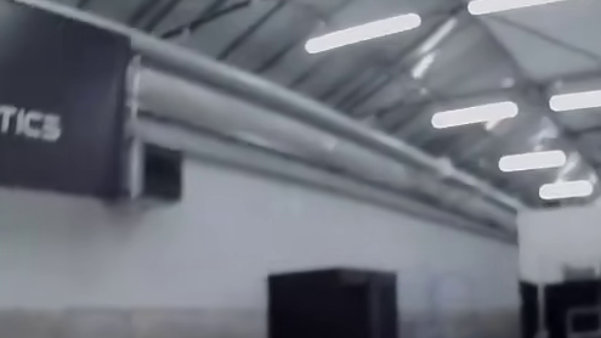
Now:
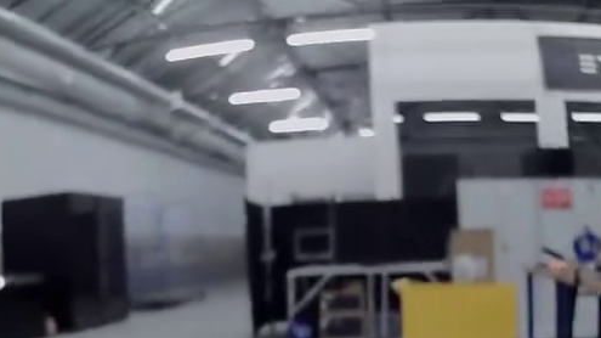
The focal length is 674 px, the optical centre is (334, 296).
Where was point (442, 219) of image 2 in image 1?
out of view
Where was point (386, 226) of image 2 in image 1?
out of view
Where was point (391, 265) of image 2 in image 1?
out of view
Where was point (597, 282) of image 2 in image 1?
out of view
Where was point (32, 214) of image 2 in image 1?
[301, 292]
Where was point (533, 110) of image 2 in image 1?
out of view
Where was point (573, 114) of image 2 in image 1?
out of view
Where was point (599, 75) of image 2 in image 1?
out of view
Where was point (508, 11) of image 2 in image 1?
out of view
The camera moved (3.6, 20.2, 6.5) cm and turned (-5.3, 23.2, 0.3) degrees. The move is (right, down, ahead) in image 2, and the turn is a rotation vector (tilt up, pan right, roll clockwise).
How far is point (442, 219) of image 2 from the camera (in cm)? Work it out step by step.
Same point in image 1: out of view, so can't triangulate
Depth by eye ≈ 664.5 cm
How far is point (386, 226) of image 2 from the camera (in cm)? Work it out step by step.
Same point in image 1: out of view, so can't triangulate
Depth by eye ≈ 675.3 cm
